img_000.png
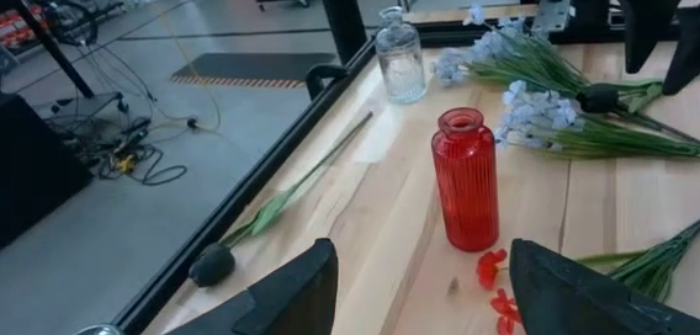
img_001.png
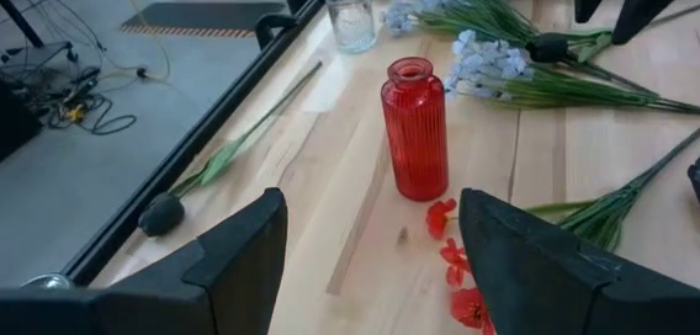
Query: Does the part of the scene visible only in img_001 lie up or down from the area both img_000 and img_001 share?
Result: Down.
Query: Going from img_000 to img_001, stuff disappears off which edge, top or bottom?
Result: Top.
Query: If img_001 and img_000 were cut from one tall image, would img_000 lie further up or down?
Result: Up.
